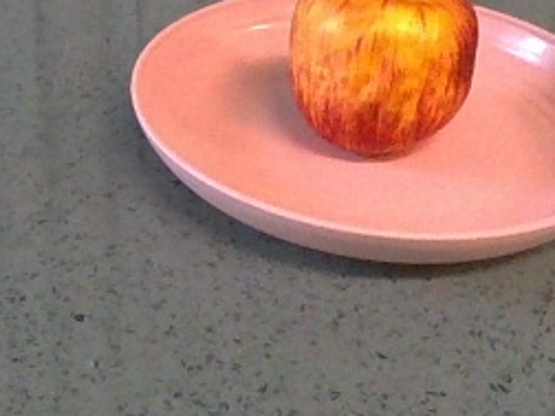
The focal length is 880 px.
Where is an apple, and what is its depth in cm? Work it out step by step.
Pixel: (384, 60)
Edges: (291, 61), (474, 61)
Apparent span = 474 - 291 = 183 px
Actual span ≈ 6.6 cm
Depth = focal length · actual span / apparent span = 880 · 6.6 / 183 = 31.7 cm
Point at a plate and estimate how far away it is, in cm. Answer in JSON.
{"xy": [538, 170], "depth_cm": 33.0}
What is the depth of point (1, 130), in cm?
36.1
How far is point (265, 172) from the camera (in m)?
0.33
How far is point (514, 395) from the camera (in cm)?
24.1
